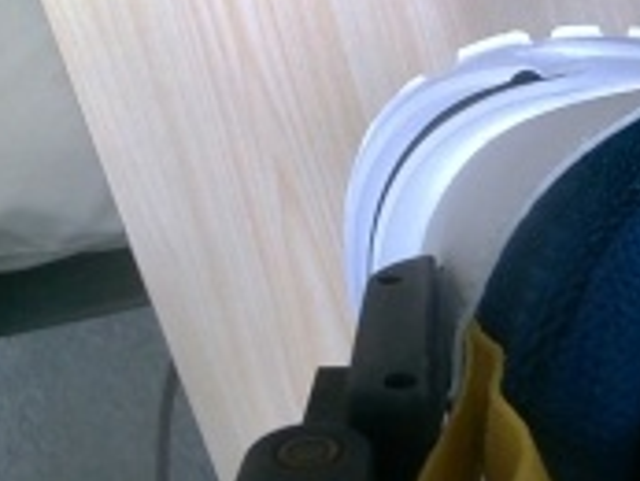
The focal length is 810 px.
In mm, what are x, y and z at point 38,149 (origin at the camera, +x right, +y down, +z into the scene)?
(-138, -45, 431)

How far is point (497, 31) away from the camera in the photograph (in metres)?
0.312

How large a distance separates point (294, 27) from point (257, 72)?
2.3 cm

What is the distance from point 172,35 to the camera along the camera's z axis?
0.330m

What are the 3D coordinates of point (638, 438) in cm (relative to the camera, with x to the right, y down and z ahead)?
(3.2, 2.0, 7.6)

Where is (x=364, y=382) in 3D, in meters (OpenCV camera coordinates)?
(0.005, 0.014, 0.081)

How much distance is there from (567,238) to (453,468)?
0.027 meters

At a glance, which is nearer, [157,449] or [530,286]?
[530,286]

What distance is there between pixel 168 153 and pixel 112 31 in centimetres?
5.1

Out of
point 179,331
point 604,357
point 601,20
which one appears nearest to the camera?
point 604,357

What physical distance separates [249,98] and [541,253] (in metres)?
0.259

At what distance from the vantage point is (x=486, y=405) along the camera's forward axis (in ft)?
0.258

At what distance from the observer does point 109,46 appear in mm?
334

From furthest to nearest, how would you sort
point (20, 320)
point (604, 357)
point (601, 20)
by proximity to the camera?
point (20, 320), point (601, 20), point (604, 357)

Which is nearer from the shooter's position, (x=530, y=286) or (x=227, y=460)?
(x=530, y=286)

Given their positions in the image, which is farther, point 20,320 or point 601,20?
point 20,320

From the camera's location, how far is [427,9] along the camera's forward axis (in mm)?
315

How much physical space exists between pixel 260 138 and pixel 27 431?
92.8 cm

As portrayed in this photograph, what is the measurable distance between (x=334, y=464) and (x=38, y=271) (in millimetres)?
482

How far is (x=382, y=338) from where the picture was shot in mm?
89

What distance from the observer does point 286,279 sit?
13.55 inches

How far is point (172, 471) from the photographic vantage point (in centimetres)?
111.5

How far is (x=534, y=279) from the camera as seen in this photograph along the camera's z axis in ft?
0.270
